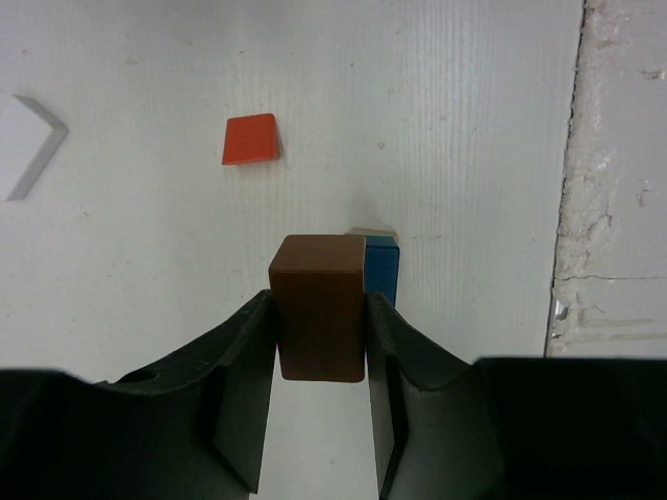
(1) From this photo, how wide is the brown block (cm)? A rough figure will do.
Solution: 3 cm
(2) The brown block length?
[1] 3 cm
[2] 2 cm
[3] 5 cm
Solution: [3]
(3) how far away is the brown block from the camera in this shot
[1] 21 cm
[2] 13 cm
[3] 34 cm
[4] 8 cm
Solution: [2]
